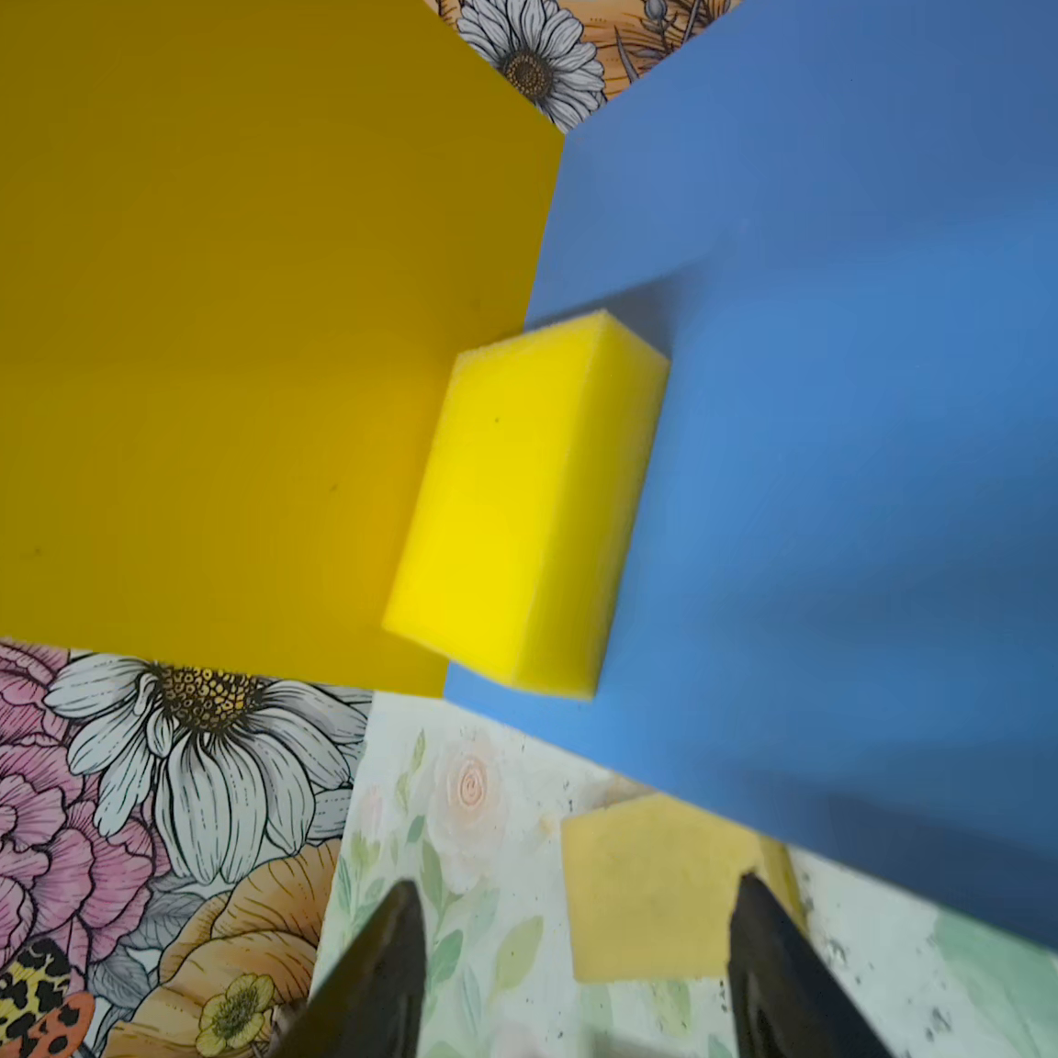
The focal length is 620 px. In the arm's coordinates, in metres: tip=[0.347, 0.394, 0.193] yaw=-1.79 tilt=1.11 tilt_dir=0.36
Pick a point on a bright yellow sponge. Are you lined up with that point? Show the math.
Bright yellow sponge: pixel (510, 570)
Spot straight below the gripper: (717, 892)
Error right in the image ≈ -0.034 m
Error up in the image ≈ 0.064 m
Image right, in the arm's axes = (cos(yaw), sin(yaw)) = (cos(-1.79), sin(-1.79)) = (-0.217, -0.976)
Image up, in the arm's axes = (-sin(yaw), cos(yaw)) = (0.976, -0.217)
Move = error right * image right + error up * image up = -0.034 * (-0.217, -0.976) + 0.064 * (0.976, -0.217) = (0.070, 0.019) m
Goal = tip + move = (0.347, 0.394) + (0.070, 0.019) = (0.417, 0.413) m
Distance to move = sqrt(0.070^2 + 0.019^2) = 0.073 m
Lined up (within 0.02 m)? 0.073 >= 0.02, so no
